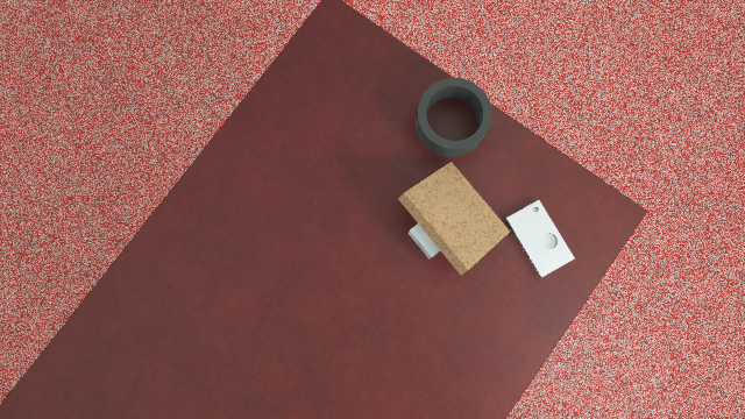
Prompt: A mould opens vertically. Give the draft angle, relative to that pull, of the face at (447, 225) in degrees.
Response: 55

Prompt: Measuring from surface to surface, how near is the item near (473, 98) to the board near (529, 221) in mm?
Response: 105

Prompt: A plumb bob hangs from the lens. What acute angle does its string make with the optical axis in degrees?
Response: 8

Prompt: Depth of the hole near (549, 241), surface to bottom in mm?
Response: 7

